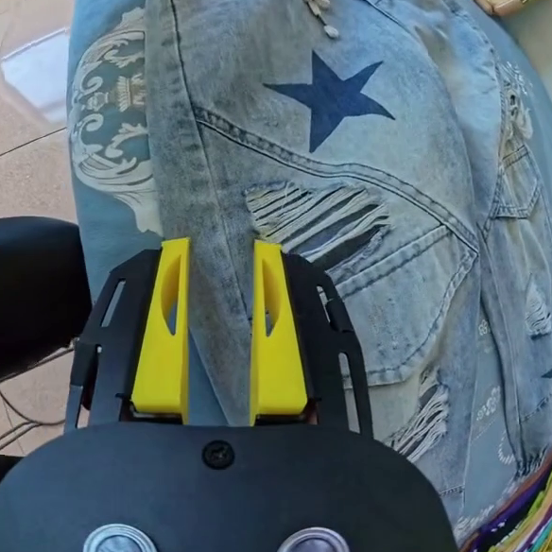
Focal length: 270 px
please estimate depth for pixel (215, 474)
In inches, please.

Pixel (215, 474) has a depth from the camera of 1.7 in.

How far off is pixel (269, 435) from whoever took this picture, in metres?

The distance between the lens and pixel (269, 435) is 0.053 m.

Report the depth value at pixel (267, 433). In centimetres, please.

The camera sees pixel (267, 433) at a depth of 5.3 cm.

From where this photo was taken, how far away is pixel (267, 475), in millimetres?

The distance from the camera to pixel (267, 475) is 46 mm.

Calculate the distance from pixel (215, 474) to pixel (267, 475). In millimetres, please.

Pixel (267, 475) lies at a distance from pixel (215, 474) of about 10 mm.

